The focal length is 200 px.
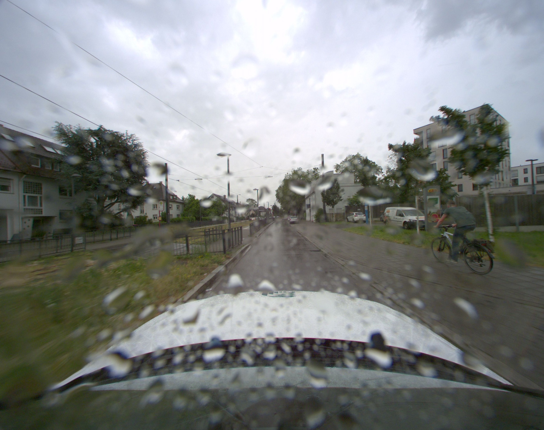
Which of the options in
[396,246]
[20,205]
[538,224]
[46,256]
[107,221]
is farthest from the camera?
[107,221]

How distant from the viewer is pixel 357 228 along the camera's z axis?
661 inches

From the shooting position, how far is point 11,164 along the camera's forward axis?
62.3 ft

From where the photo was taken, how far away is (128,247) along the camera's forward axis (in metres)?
12.0

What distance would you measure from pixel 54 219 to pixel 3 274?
2084 centimetres

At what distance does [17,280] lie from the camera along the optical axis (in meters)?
5.96

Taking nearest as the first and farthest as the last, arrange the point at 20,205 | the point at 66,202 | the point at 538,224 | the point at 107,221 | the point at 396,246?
the point at 396,246 → the point at 538,224 → the point at 20,205 → the point at 66,202 → the point at 107,221

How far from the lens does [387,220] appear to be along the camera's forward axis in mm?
18845

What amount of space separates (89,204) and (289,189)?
49053 mm

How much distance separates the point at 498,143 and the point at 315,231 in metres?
12.5

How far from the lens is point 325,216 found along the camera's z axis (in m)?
33.1

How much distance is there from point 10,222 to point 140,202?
11.2 meters

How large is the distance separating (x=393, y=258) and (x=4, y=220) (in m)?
31.8

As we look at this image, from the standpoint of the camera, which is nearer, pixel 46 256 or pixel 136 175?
pixel 46 256

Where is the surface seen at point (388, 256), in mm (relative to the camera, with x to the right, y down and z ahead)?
(3754, 1413, 6766)

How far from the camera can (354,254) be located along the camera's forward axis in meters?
7.57

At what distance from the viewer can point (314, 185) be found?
3813cm

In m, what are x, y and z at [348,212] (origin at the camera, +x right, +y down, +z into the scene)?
(11.35, -0.24, 31.97)

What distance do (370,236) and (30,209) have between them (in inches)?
1238

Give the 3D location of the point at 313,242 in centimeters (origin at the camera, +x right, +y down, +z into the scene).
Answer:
(214, 160, 1142)

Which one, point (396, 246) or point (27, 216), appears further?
point (27, 216)

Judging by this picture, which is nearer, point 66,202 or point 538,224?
point 538,224

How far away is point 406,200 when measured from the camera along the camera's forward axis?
33.3m
